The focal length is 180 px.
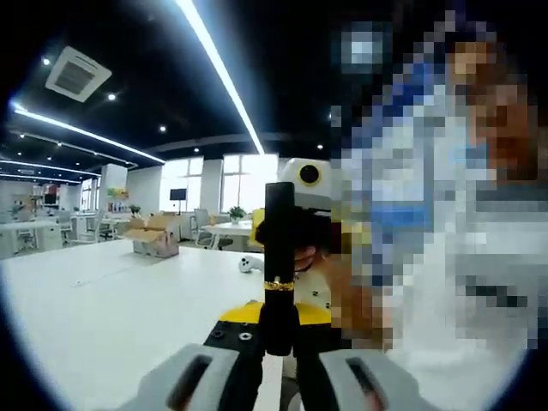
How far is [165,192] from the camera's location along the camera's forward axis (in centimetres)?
518.8

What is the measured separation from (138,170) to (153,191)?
1286 millimetres

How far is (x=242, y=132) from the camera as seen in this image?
4247 millimetres

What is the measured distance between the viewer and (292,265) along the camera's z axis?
0.09 m

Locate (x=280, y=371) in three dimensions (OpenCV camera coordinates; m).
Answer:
(0.008, 0.234, 0.176)

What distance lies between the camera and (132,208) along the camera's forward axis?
3602mm

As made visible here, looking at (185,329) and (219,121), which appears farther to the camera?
(219,121)

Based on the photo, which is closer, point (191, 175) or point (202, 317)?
point (202, 317)

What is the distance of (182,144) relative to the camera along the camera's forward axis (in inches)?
172.87

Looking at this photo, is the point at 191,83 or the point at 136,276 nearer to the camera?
the point at 136,276

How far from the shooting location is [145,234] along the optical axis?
65.5cm

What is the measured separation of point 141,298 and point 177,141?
505.5 centimetres

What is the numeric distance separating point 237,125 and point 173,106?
5.246ft

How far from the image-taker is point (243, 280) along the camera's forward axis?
0.55m

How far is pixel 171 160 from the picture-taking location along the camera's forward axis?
529.1 centimetres

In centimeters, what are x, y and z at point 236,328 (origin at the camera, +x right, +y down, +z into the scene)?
(-1.9, 6.0, 7.3)

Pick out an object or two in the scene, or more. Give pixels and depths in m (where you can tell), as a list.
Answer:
- white table [94,300]
- gold band [279,285]
- black lipstick [279,266]: 0.092 m

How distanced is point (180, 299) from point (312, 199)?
0.41 meters
